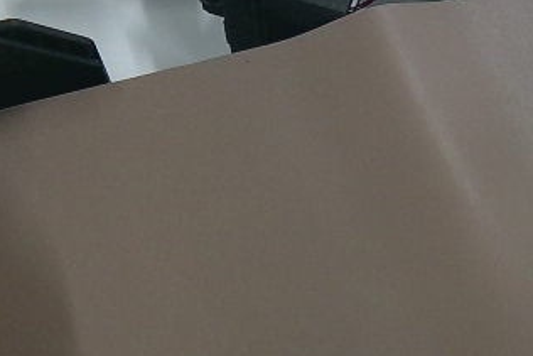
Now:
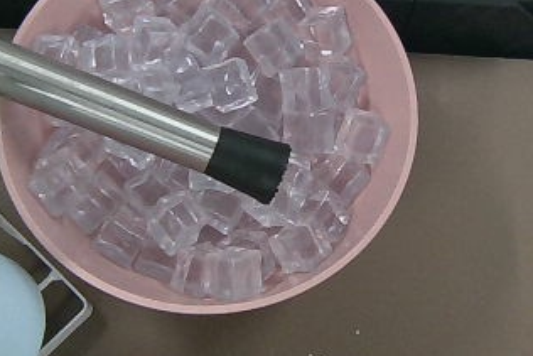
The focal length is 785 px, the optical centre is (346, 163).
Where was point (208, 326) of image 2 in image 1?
out of view
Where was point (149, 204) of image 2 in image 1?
out of view
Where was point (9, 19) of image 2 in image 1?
out of view
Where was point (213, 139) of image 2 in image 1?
out of view
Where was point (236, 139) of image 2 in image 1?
out of view
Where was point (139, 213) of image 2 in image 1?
out of view
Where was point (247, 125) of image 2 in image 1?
out of view
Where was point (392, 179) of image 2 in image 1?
out of view
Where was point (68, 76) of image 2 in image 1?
out of view
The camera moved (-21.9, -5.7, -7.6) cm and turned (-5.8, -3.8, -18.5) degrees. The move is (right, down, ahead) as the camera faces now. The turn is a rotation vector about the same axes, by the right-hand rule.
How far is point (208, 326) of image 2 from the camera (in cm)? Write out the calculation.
In image 1: out of view, so can't triangulate
Depth by eye: about 43.4 cm
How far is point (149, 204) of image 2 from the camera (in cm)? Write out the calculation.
In image 1: out of view, so can't triangulate
Depth by eye: about 40.1 cm
